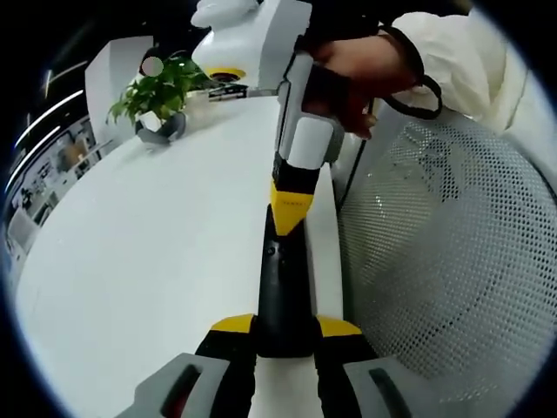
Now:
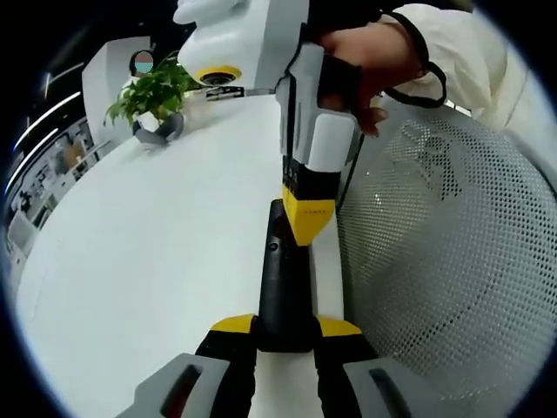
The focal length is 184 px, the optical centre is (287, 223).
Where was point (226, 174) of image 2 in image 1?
[228, 174]
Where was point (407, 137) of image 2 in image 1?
[408, 139]
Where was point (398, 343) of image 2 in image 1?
[397, 345]
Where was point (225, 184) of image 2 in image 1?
[227, 184]
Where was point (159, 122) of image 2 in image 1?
[161, 122]
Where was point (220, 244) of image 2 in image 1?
[221, 243]
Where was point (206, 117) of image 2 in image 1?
[208, 117]
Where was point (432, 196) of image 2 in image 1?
[433, 198]
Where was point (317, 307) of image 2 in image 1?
[316, 307]
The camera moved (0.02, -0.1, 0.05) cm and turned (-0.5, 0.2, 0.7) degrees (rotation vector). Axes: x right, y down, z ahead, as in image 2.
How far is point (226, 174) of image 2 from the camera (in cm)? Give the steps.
Match in image 1: (228, 174)
Lens distortion: small
Corrected for the turn = (228, 174) rotated by (0.5, -0.2, -0.7) degrees = (227, 173)
Shift in x = 227 - 226 = 1 px, too small to triangulate
Depth ≈ 27.2 cm
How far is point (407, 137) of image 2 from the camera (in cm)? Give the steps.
Match in image 1: (408, 139)
Lens distortion: too large to triangulate
Depth ≈ 14.5 cm
